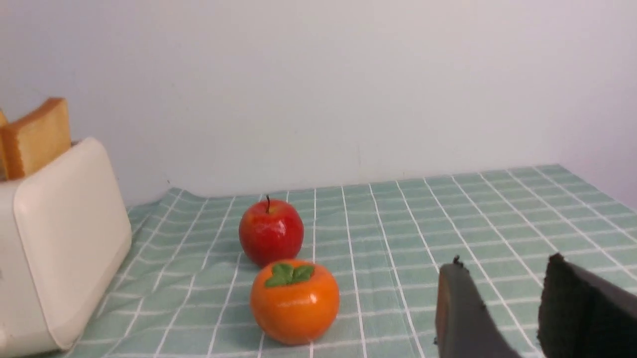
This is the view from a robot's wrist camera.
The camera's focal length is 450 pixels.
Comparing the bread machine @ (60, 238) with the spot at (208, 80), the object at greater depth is the spot at (208, 80).
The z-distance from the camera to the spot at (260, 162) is 712 mm.
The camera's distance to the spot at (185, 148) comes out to 701 mm.
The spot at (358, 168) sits 719 mm from the camera.
